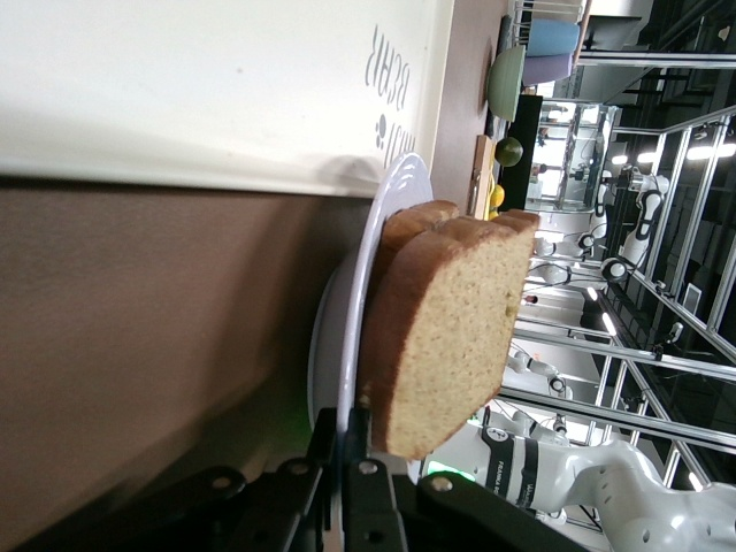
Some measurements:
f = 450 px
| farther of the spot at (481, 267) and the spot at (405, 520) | the spot at (481, 267) |
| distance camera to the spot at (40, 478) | 3.4 inches |
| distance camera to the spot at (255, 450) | 6.7 inches |
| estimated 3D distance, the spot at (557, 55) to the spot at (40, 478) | 46.9 inches |
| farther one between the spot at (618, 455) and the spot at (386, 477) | the spot at (618, 455) |
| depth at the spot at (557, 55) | 40.1 inches |
